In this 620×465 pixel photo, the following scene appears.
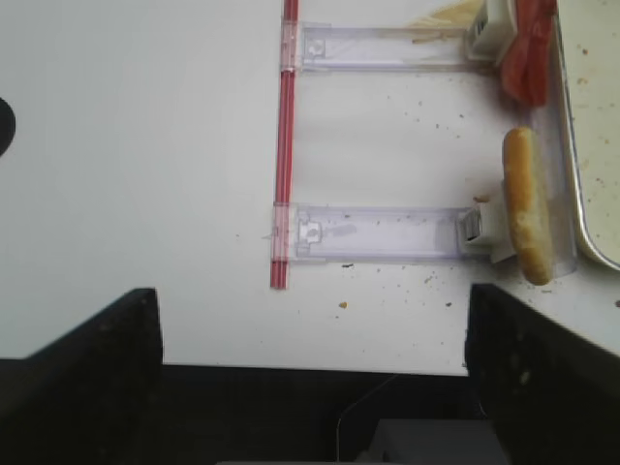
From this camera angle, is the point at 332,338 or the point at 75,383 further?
the point at 332,338

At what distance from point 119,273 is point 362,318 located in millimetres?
160

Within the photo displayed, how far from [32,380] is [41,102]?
0.324m

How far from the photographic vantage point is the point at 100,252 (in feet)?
1.031

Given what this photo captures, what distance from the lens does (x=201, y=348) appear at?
0.975 ft

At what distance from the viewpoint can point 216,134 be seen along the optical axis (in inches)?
13.15

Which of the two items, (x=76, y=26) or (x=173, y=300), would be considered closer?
(x=173, y=300)

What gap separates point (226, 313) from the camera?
0.302m

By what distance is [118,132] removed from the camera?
336mm

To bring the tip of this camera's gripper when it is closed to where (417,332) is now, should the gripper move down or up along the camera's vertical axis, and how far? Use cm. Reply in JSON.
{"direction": "down", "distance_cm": 4.9}

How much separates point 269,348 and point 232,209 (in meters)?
0.094

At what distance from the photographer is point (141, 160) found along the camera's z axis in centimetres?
33.0

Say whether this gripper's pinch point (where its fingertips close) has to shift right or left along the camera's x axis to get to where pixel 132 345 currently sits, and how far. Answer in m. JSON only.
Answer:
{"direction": "left", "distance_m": 0.040}

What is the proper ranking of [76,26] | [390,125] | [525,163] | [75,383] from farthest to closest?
1. [76,26]
2. [390,125]
3. [525,163]
4. [75,383]

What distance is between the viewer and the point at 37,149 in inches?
13.17

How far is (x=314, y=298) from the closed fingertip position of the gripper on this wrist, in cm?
18.5

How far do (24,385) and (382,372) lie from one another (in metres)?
0.246

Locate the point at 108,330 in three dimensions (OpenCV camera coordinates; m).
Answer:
(-0.040, 0.024, 0.094)

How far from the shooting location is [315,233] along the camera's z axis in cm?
31.3

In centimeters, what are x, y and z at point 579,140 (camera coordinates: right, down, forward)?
(18.2, -4.7, 32.5)

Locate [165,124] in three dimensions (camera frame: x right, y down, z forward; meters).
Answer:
(-0.103, -0.060, 0.337)

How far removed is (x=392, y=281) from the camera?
12.05 inches

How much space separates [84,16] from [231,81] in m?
0.126

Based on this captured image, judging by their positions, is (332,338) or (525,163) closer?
(525,163)

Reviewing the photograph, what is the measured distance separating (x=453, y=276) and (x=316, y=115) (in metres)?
0.144

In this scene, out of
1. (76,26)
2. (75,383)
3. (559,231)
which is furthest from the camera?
(76,26)

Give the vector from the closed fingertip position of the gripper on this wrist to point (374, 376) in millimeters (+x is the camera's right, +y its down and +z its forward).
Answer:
(37, 74, 169)
